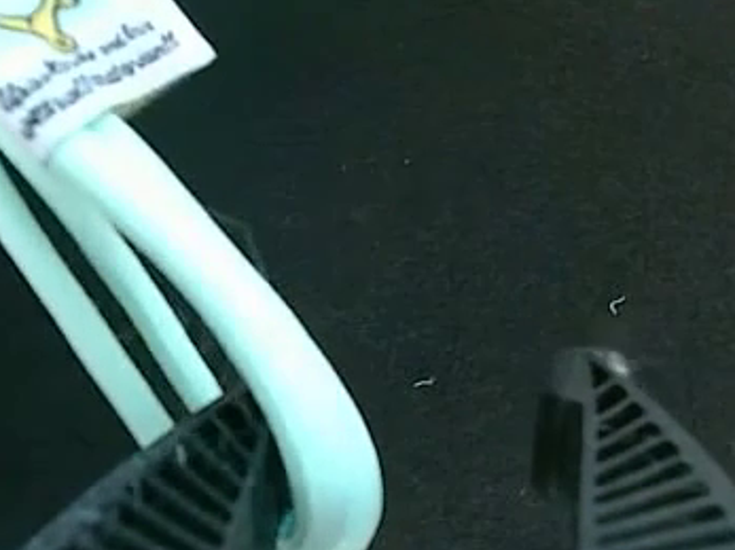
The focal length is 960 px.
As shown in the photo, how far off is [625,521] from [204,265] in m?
0.057

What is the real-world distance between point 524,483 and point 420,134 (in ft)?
0.365

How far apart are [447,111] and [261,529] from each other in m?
0.210

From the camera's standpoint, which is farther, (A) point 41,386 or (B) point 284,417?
(A) point 41,386

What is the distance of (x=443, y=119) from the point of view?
1.000 feet

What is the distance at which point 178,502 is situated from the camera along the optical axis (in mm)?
107

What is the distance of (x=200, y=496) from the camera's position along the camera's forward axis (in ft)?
0.360

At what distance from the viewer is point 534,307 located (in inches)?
11.58

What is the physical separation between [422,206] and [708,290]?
0.093m

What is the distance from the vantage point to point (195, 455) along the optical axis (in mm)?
115

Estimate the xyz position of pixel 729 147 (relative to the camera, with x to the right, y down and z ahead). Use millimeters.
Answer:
(117, -42, 311)

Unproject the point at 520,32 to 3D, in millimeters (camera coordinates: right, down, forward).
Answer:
(50, -80, 313)

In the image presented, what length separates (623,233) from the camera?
30.1 centimetres

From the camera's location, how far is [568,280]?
0.297m

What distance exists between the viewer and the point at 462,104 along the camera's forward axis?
306 mm
